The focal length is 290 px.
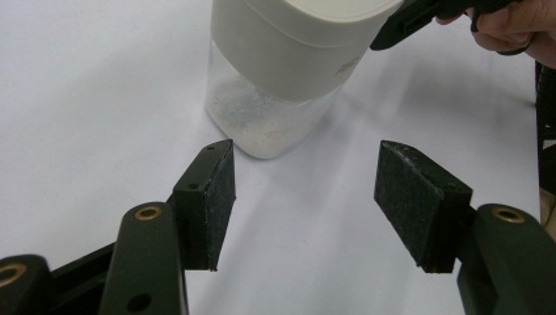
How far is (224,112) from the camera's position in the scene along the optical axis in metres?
0.18

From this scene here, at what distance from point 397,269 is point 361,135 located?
0.337ft

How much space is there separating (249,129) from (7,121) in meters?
0.14

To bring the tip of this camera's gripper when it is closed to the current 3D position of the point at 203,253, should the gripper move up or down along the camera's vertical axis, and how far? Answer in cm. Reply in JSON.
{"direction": "down", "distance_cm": 2.4}

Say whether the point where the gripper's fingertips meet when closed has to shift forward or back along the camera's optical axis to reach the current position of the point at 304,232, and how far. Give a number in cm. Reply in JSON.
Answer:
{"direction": "forward", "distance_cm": 7.1}

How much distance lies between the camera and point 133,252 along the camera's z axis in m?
0.06

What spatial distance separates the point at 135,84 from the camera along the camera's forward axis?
0.656 feet

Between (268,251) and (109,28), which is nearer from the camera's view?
(268,251)

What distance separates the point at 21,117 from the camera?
0.17m

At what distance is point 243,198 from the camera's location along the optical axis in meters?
0.18

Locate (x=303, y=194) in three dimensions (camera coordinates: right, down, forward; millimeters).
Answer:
(17, 25, 195)

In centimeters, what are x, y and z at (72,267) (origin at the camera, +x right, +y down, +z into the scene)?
(-4.6, 2.4, 6.3)

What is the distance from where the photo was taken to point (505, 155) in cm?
26.8

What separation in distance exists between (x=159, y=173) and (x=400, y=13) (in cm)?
17.6

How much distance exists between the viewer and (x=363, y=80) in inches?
10.38

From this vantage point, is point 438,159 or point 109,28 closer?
point 109,28

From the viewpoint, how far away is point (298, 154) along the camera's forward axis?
0.21m

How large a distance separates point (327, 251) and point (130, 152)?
0.14 metres

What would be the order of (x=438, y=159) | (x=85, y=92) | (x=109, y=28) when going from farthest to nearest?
(x=438, y=159)
(x=109, y=28)
(x=85, y=92)

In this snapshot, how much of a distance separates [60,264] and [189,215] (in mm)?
117

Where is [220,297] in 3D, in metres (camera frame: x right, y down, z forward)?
(-0.031, 0.076, 0.154)

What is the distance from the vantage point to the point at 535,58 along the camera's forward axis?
0.752ft

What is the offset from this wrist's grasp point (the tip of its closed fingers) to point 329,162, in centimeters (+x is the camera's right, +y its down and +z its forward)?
(2.9, 0.1, 10.1)

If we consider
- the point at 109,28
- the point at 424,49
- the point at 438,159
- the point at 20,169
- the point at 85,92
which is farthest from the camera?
the point at 424,49

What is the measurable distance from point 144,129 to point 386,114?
0.20 metres

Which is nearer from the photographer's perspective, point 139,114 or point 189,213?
point 189,213

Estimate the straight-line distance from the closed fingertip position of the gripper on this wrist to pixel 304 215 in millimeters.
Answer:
85
